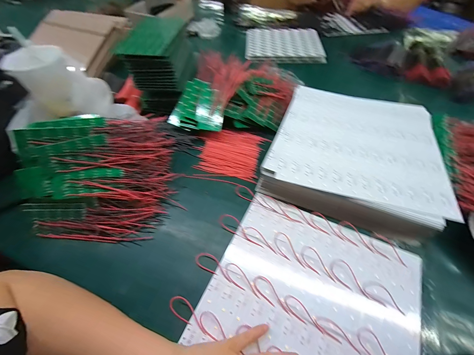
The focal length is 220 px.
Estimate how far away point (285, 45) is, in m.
0.747
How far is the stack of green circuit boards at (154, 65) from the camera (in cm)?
54.5
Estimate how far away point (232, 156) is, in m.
0.470
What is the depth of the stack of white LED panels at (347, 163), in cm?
43.0
